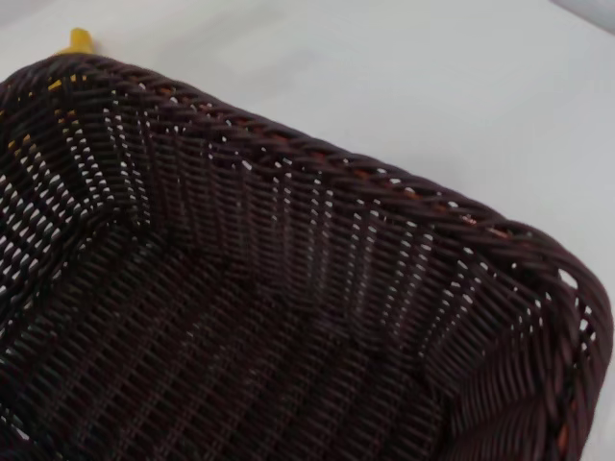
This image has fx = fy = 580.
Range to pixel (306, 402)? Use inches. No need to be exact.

12 inches

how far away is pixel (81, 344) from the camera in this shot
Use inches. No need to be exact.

13 inches

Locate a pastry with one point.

can't see any pastry

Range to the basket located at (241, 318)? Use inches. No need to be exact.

13 inches

